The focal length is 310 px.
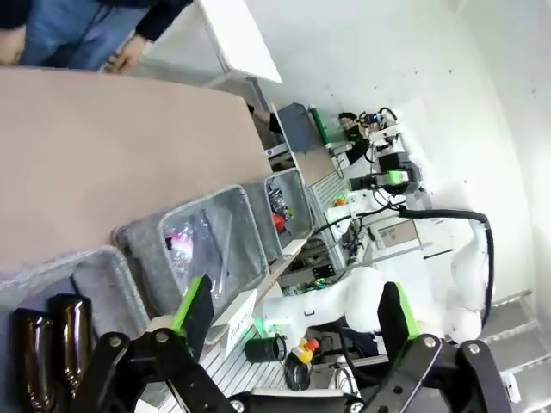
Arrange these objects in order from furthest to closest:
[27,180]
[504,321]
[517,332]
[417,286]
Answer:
1. [504,321]
2. [517,332]
3. [417,286]
4. [27,180]

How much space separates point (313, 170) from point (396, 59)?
1764 mm

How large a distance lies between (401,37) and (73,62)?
3.200m

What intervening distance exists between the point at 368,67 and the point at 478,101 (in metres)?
1.222

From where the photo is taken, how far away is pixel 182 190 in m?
0.648

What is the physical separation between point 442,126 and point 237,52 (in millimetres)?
2494

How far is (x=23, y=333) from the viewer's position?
0.834ft

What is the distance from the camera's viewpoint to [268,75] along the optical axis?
1.429 meters

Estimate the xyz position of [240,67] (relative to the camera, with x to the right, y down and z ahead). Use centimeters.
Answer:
(-13.8, -57.1, 115.0)

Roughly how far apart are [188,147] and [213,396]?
0.691 metres

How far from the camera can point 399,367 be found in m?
0.082

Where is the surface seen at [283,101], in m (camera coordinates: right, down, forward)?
(0.095, -1.256, 3.419)

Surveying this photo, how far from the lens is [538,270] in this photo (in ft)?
8.737

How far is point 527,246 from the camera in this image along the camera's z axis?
8.764ft

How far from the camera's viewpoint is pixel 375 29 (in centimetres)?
284.6

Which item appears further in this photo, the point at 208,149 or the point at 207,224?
the point at 208,149

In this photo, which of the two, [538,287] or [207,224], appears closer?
[207,224]

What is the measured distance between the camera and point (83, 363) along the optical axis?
0.986ft

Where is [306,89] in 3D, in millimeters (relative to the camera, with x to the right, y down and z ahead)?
(340, -1355, 3281)

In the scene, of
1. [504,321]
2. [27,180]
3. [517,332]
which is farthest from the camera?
[504,321]

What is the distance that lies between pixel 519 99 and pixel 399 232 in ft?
6.068

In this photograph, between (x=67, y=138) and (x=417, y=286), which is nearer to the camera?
(x=67, y=138)

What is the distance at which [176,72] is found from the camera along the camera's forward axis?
2.314 metres
